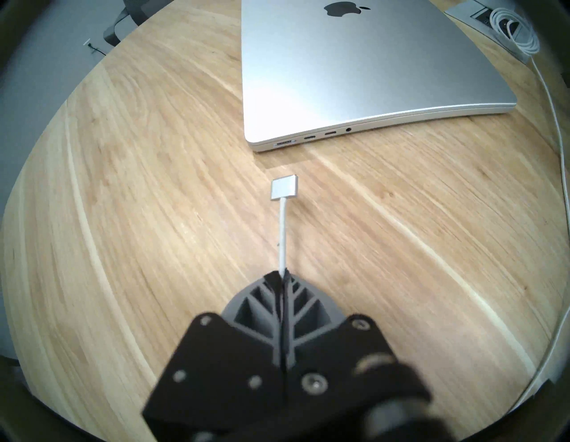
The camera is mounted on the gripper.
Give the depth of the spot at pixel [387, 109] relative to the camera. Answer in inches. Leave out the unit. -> 5.5
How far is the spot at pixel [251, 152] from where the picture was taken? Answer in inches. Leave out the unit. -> 6.7
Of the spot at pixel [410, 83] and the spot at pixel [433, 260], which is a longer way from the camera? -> spot at pixel [410, 83]
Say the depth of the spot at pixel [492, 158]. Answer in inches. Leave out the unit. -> 5.1
